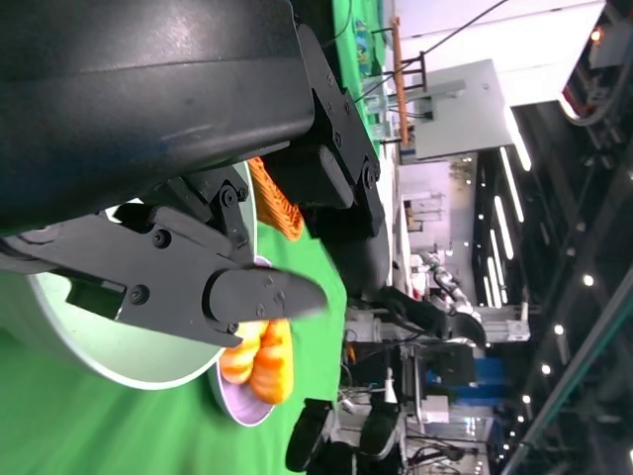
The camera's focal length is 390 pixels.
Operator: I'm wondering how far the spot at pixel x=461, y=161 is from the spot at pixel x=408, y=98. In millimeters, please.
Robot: 4601 millimeters or so.
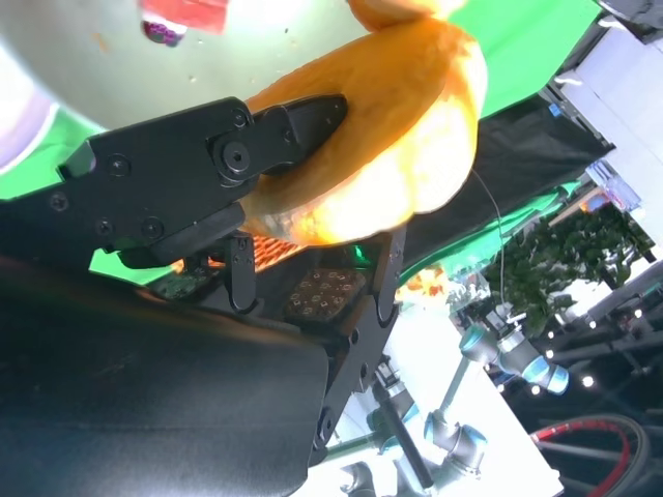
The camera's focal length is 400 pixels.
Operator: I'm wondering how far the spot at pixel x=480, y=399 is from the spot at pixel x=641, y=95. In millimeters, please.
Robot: 1803 millimeters or so.
